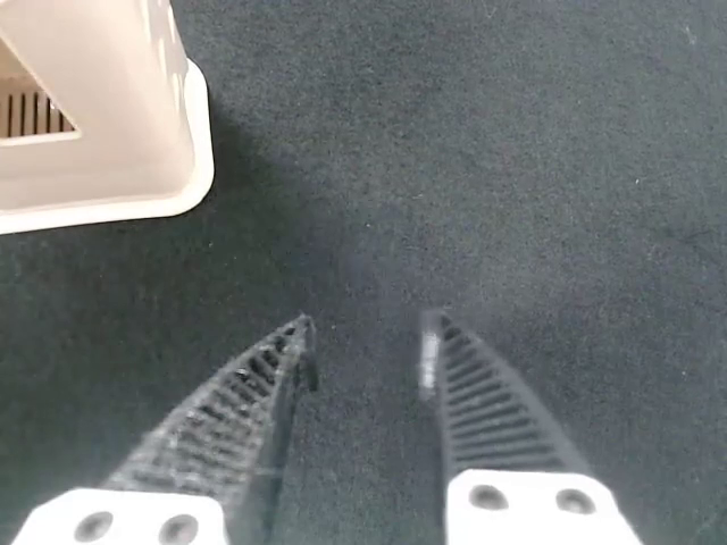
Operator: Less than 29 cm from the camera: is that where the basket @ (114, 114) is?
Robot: Yes
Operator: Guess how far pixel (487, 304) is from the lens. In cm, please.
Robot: About 18.6 cm
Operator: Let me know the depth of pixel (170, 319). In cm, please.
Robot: About 17.7 cm
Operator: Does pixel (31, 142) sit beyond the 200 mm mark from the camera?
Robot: No
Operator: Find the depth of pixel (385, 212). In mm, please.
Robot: About 193 mm
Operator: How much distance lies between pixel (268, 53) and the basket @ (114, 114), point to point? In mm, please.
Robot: About 92 mm
